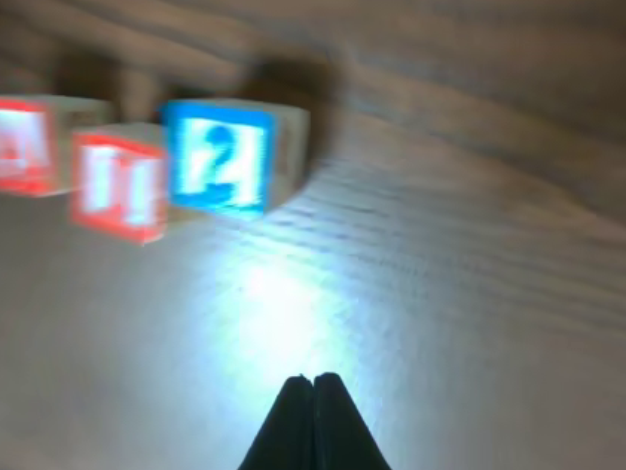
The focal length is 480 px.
What's the distance between the point at <152, 79> and the point at <217, 11> in cm? Leave out the unit.
3.3
Depth check: which is nearer the camera, the point at <492, 158> or the point at <341, 359>?
point at <492, 158>
depth from camera for the point at <262, 49>
In cm, please. Leave out the unit.
14.9
